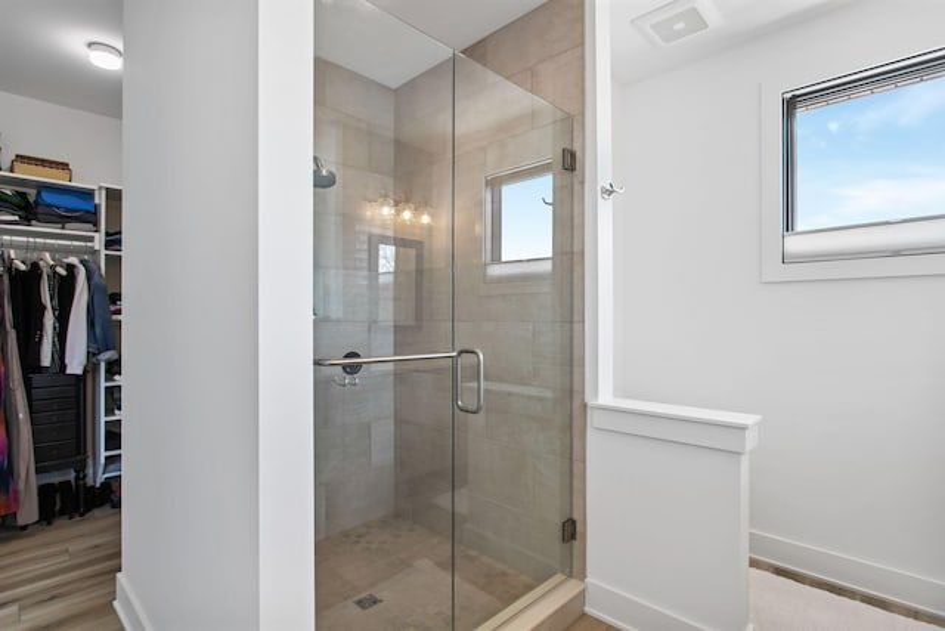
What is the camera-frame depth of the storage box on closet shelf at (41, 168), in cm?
302.1
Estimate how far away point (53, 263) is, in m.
2.967
